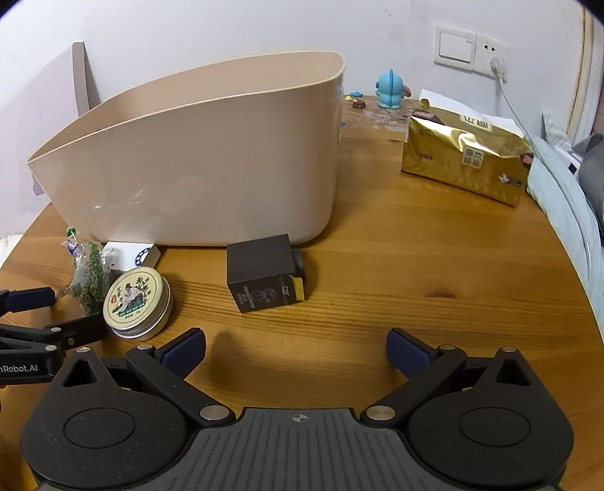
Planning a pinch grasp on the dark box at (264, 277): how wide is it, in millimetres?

46 mm

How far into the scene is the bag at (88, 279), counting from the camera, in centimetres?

16.4 cm

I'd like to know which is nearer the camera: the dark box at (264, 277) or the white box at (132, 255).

The dark box

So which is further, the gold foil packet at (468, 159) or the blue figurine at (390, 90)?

The blue figurine

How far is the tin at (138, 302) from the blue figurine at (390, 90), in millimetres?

466 mm

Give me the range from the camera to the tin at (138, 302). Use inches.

6.4 in

